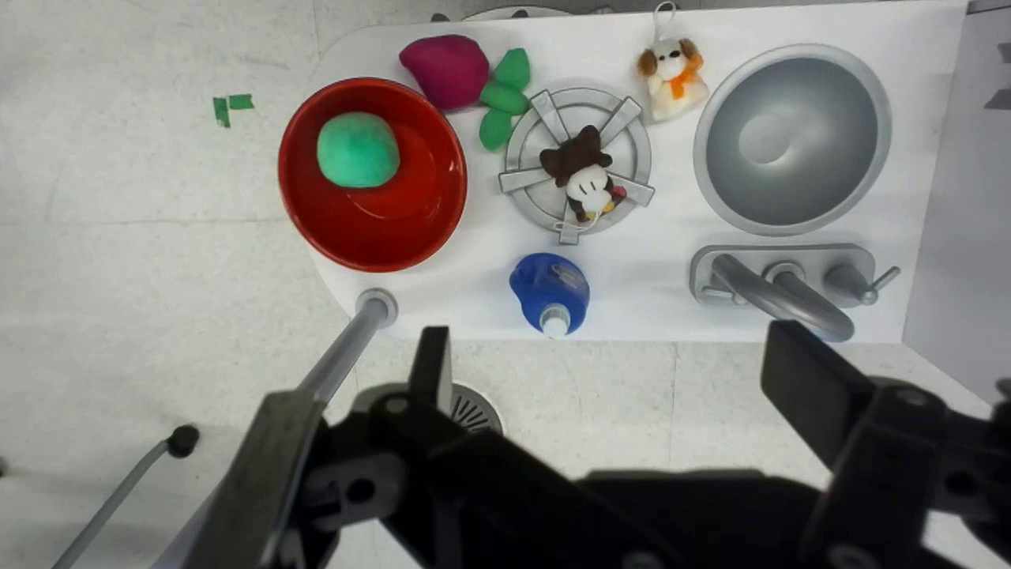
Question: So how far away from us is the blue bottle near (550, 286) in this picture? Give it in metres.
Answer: The blue bottle near (550, 286) sits about 0.499 metres away.

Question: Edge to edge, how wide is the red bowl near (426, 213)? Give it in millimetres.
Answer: Roughly 164 millimetres.

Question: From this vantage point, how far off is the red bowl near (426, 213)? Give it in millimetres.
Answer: That's 542 millimetres.

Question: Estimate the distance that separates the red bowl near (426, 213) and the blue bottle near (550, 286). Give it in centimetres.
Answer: Roughly 13.8 centimetres.

